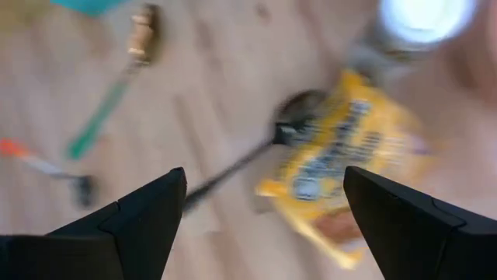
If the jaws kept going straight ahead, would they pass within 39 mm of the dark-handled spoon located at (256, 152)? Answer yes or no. no
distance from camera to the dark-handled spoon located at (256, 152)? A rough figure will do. 264 mm from the camera.
